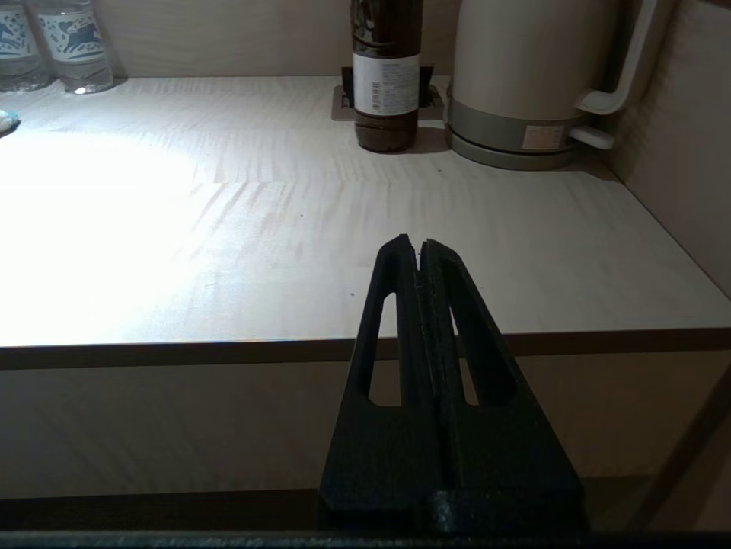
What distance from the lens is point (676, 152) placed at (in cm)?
35.6

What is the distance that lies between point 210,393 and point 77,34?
53.4cm

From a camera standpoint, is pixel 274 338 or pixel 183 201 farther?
pixel 183 201

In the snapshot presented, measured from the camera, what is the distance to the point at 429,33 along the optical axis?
66.0 centimetres

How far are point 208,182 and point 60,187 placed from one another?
12.8 centimetres

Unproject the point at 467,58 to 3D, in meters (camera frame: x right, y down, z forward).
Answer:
(0.093, -0.196, 0.441)

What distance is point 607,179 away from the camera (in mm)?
434

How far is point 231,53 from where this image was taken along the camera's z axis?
0.679 metres

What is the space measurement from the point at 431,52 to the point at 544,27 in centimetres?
32.1

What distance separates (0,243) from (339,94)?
41.2cm

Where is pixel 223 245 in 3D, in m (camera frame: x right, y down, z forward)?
(-0.104, -0.022, 0.365)

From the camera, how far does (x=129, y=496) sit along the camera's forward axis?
15.05 inches

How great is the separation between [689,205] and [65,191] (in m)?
0.505

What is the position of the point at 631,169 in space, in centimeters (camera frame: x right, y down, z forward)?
(23.0, -9.0, 41.3)

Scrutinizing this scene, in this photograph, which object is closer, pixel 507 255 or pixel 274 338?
pixel 274 338

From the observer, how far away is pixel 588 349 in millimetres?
296

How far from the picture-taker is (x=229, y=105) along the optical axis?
23.72 inches

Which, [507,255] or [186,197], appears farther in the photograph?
[186,197]

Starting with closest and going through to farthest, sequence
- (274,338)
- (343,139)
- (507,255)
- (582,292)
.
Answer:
(274,338)
(582,292)
(507,255)
(343,139)

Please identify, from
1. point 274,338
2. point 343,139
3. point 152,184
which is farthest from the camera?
point 343,139

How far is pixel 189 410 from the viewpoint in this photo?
1.048ft

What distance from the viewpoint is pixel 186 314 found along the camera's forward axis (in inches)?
12.08

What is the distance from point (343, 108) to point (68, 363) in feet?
1.358
